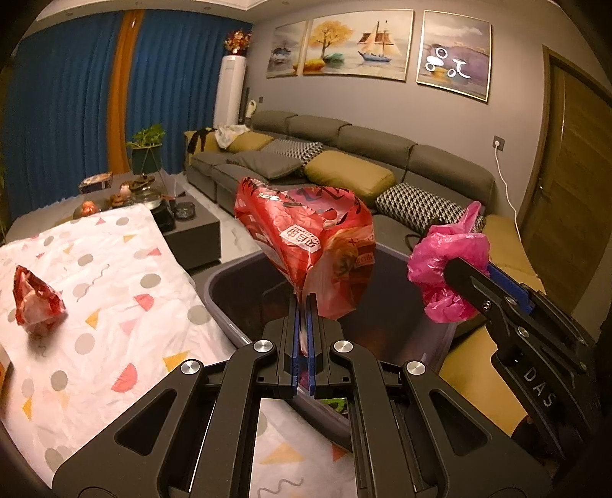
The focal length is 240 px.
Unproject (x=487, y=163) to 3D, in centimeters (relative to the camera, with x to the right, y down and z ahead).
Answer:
(129.6, -56.5, 118.7)

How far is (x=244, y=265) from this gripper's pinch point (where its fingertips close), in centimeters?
14.5

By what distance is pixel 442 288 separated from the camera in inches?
4.74

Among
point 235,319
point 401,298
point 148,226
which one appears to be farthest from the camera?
point 148,226

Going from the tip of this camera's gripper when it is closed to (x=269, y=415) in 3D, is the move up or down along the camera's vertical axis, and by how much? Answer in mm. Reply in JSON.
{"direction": "down", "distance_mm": 112}

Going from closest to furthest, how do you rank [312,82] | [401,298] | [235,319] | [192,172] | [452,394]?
[452,394]
[235,319]
[401,298]
[312,82]
[192,172]

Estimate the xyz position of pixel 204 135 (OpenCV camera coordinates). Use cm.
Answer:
(-111.8, -120.9, 224.4)

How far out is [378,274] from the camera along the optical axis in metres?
0.320

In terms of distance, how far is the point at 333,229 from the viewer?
0.412 feet

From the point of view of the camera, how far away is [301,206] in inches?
5.07

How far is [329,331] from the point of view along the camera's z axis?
90mm

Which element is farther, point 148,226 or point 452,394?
point 148,226

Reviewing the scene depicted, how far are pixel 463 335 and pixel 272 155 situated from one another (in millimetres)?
1778

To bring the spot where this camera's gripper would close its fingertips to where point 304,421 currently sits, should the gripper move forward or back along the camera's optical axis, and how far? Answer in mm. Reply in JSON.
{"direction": "forward", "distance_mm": 27}

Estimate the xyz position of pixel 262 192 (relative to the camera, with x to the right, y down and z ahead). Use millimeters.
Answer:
(-25, -31, 138)

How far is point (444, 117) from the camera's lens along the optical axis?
4.306 ft

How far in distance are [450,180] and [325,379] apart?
5.290 ft

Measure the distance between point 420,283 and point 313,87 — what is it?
252.5cm

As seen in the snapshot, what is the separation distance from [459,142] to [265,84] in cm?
241.9

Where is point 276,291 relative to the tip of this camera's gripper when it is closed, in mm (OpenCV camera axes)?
(-37, 30, 181)

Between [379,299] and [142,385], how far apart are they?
0.323 metres

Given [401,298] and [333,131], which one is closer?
[401,298]

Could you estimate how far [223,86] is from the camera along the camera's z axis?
246.2 centimetres

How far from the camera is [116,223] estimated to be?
1.205 feet

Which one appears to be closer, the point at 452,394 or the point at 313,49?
the point at 452,394

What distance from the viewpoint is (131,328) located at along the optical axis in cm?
19.6

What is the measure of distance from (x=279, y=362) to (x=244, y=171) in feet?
5.902
